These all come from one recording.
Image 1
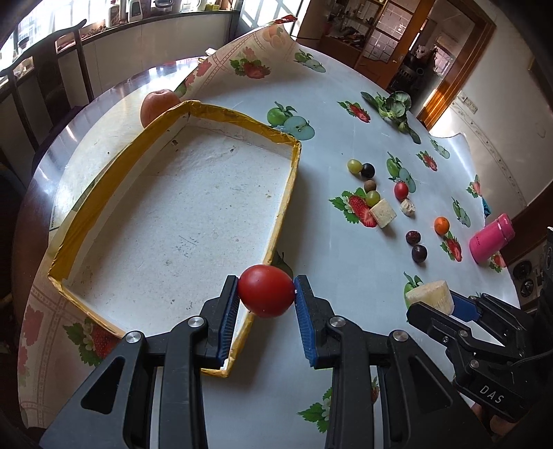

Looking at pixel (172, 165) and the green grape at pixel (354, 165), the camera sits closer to pixel (172, 165).
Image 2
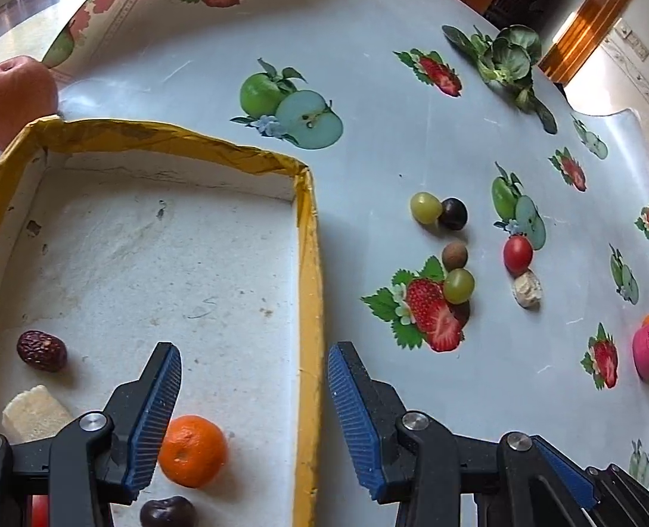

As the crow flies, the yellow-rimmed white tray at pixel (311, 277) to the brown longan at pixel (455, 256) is 13.1 centimeters.
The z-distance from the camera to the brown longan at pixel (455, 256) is 27.0 centimeters.
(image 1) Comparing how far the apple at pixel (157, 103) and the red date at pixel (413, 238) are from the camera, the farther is the red date.
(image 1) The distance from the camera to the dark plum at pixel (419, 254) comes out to 26.3 centimeters.
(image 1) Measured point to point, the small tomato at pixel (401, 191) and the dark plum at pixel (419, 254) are 12.6 centimeters apart.
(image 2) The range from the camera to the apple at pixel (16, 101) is 16.4 centimeters.
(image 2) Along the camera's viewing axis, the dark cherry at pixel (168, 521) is 12.8 centimeters out.
